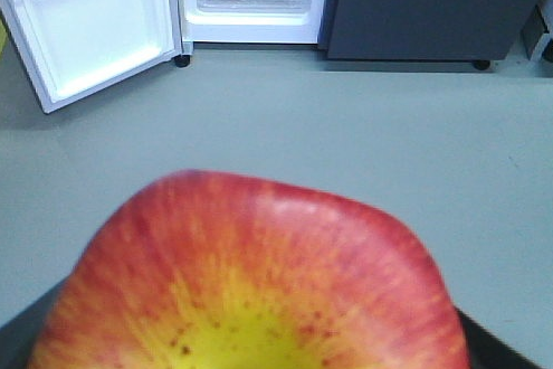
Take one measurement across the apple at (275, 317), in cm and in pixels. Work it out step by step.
Physical size ≈ 6.4 cm
Edges: (48, 317), (457, 317)
Apparent size = 457 - 48 = 409 px
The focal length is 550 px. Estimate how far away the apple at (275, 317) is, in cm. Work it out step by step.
Depth = focal length * physical size / apparent size = 550 * 6.4 / 409 = 8.6 cm
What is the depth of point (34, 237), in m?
1.197
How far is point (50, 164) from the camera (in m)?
1.302
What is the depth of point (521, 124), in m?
1.400
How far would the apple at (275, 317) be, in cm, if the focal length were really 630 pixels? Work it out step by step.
Depth = focal length * physical size / apparent size = 630 * 6.4 / 409 = 9.9 cm
